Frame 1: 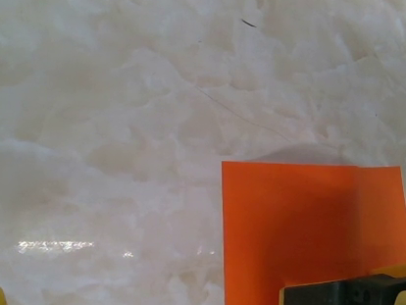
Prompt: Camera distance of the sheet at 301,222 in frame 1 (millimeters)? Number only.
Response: 254

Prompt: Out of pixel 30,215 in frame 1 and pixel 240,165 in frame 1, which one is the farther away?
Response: pixel 240,165 in frame 1

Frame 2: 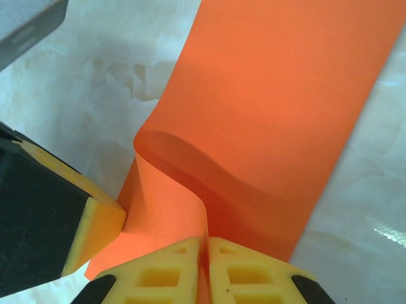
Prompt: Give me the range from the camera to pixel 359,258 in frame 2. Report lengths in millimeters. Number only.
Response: 95

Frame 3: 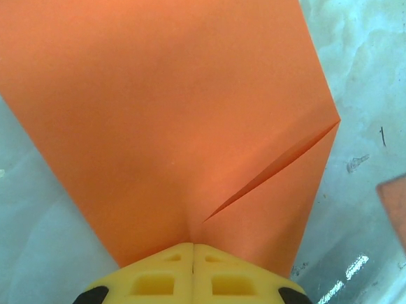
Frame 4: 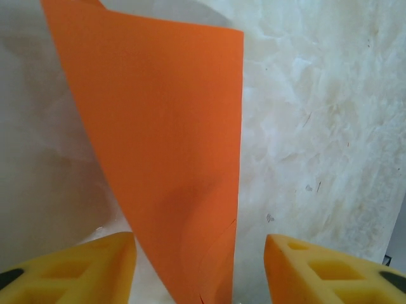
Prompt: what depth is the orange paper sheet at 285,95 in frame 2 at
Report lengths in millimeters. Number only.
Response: 112

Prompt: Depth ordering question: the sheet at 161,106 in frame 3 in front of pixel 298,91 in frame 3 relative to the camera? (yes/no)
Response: Yes.

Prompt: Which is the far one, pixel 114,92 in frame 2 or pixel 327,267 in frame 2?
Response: pixel 114,92 in frame 2

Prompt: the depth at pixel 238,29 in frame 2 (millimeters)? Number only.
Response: 125

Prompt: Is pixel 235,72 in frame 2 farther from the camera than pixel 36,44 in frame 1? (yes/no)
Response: No.

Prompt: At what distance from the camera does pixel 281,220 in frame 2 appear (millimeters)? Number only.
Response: 107

